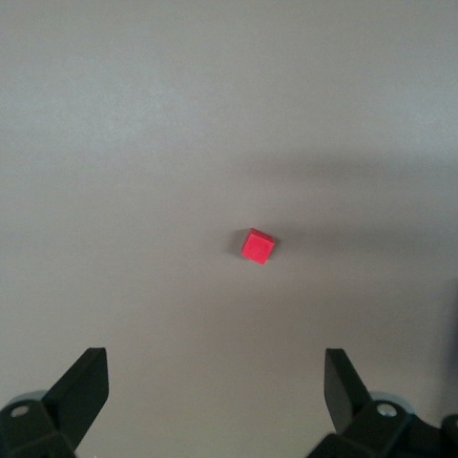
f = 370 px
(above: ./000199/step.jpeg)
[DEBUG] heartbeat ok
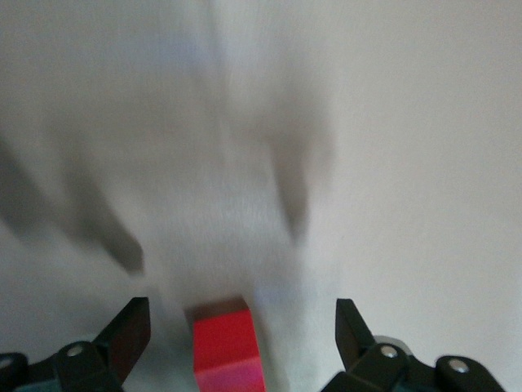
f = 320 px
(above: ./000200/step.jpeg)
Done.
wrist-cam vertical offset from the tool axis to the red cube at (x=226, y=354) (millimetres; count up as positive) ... -14
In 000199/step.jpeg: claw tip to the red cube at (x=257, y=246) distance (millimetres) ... 361
